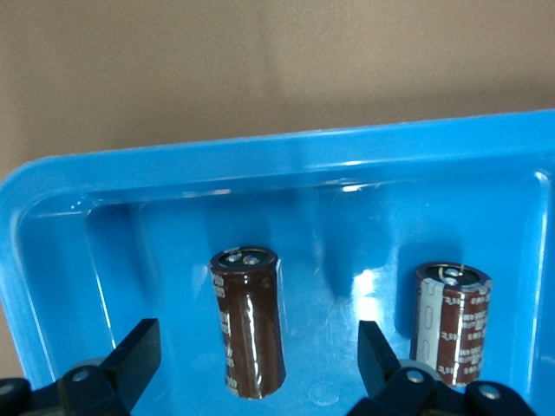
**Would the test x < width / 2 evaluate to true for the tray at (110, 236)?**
yes

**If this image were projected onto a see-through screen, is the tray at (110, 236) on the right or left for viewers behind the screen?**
right

